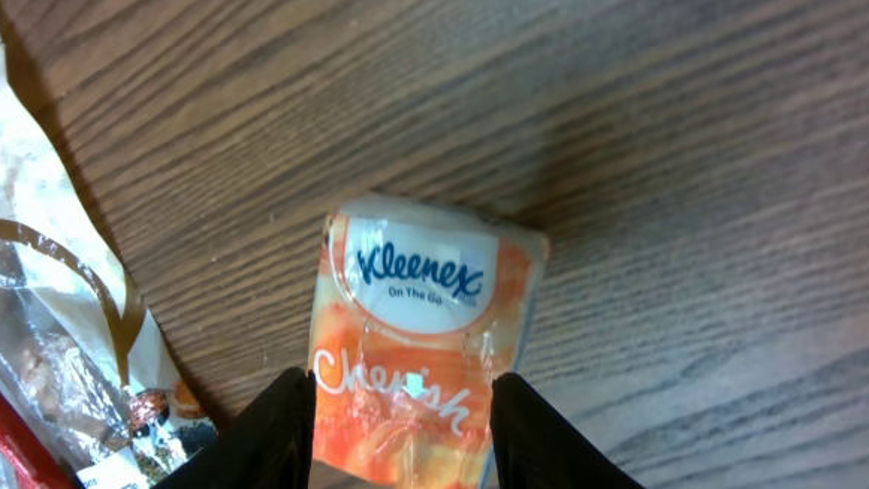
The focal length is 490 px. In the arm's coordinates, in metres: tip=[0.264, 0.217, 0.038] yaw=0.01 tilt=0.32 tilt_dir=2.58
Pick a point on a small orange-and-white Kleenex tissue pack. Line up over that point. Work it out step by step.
Small orange-and-white Kleenex tissue pack: pixel (430, 271)
Where the gripper would land: (428, 349)
Offset right in the image ~ -0.001 m
Offset up in the image ~ 0.018 m
Image right, in the arm's axes = (cos(yaw), sin(yaw)) = (cos(0.01), sin(0.01)) = (1.000, 0.010)
Image up, in the arm's axes = (-sin(yaw), cos(yaw)) = (-0.010, 1.000)
Move = offset right * image right + offset up * image up = -0.001 * (1.000, 0.010) + 0.018 * (-0.010, 1.000) = (-0.001, 0.018) m
Target = tip + move = (0.264, 0.217) + (-0.001, 0.018) = (0.263, 0.235) m
Distance to move = sqrt((-0.001)**2 + 0.018**2) = 0.018 m
Lined up before the move (within 0.02 m)? 0.018 < 0.02, so yes
